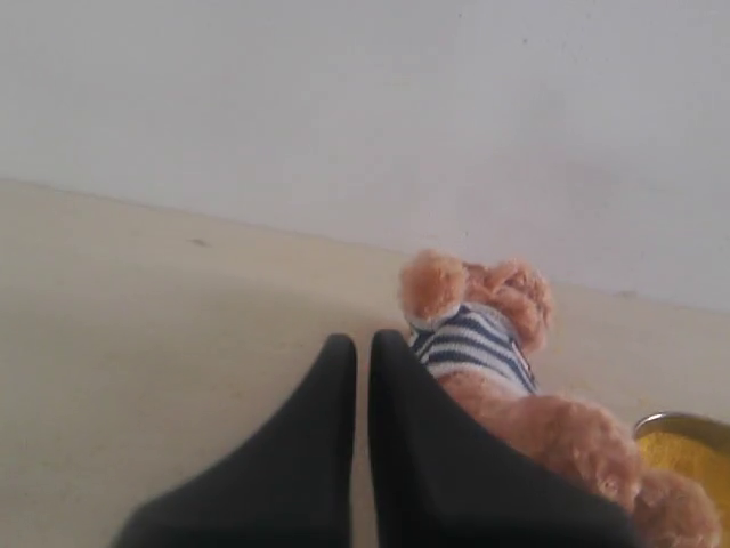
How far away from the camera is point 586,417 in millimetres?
261

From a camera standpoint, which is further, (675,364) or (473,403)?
(675,364)

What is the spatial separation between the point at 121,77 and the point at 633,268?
659 mm

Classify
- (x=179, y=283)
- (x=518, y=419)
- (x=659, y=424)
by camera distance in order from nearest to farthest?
(x=518, y=419)
(x=659, y=424)
(x=179, y=283)

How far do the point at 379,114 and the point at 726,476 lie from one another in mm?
461

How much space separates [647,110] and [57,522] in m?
0.643

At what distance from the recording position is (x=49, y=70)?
0.649 m

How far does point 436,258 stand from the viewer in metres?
0.380

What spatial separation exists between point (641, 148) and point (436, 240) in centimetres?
25.5

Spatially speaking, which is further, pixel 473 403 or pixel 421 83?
pixel 421 83

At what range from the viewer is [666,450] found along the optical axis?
1.286 feet

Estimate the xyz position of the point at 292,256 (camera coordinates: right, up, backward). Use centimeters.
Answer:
(-8.3, -0.9, -66.4)

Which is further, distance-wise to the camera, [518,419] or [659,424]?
[659,424]

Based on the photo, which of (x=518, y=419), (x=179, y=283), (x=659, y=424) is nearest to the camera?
(x=518, y=419)

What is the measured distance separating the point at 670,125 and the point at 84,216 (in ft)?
2.193

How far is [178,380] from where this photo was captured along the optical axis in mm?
434

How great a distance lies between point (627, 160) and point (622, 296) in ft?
0.606

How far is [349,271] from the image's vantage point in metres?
0.655

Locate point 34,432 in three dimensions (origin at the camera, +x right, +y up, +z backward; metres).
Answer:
(-0.212, -0.118, -0.366)

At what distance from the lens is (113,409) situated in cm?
39.7

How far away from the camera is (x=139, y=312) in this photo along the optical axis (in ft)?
1.662

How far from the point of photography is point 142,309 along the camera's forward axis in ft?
1.670

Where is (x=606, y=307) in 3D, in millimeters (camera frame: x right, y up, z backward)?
(297, -72, -691)
